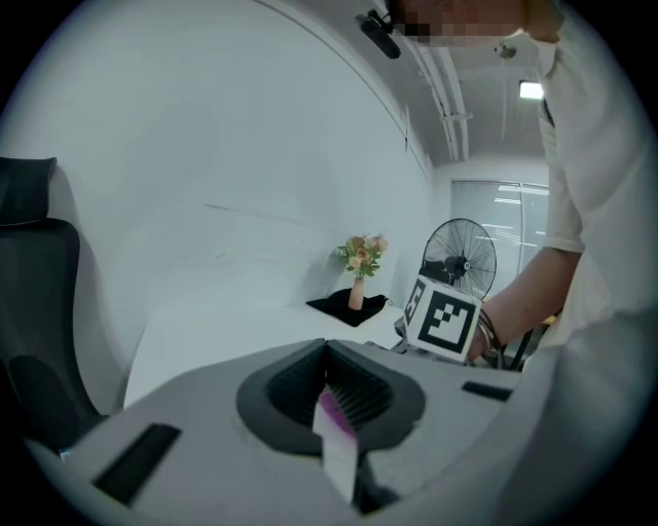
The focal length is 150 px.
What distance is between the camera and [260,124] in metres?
0.376

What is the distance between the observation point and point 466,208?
189.8 cm

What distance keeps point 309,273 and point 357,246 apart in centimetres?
22.4

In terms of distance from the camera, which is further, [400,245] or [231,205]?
[400,245]

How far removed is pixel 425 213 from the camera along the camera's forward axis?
1847mm

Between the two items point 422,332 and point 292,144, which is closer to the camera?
point 422,332

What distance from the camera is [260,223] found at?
45.1 cm

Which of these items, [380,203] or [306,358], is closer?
[306,358]

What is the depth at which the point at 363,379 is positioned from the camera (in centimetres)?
6.7

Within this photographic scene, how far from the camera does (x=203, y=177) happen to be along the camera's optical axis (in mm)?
310

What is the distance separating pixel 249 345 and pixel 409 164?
1816 millimetres

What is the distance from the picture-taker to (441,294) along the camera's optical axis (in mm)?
131

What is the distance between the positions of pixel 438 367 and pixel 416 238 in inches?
75.20

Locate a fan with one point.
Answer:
[464,264]

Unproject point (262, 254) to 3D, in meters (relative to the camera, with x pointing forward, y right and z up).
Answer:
(0.471, -0.212, 0.027)

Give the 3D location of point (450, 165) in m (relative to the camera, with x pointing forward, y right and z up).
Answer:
(1.946, 2.031, 1.623)

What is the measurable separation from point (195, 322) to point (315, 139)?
0.751 m

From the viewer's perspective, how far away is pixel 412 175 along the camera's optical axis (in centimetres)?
137.3
